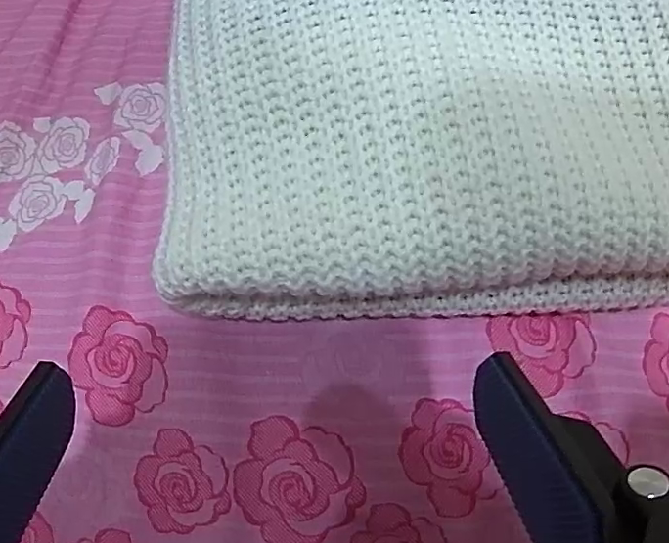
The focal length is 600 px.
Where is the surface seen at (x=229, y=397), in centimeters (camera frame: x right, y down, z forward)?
(-2.6, 3.2, 14.9)

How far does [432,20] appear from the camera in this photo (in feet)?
0.480

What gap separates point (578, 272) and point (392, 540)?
8.0cm

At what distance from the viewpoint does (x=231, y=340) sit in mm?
155

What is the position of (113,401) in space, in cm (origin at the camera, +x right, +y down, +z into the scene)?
(-5.7, 3.5, 14.9)

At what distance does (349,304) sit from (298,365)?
20 millimetres

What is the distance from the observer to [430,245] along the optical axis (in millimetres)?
139

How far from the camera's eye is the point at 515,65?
0.475ft

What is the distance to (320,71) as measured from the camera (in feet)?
0.475

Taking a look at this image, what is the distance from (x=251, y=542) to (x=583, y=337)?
0.326ft

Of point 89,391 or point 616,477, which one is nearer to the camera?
point 616,477

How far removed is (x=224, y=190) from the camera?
0.475 ft

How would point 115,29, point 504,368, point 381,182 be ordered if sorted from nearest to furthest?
point 504,368, point 381,182, point 115,29

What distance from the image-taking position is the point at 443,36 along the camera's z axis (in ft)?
0.477

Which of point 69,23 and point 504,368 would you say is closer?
point 504,368

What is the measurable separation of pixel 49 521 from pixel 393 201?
120 millimetres

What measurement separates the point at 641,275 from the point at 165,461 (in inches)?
5.19

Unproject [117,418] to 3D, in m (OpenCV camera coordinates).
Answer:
(-0.055, 0.039, 0.147)

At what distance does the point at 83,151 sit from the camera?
0.179 metres

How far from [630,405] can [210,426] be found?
109mm

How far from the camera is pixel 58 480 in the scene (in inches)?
5.51

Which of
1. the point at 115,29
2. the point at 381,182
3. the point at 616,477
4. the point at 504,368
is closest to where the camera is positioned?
the point at 616,477

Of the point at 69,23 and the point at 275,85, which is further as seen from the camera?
the point at 69,23
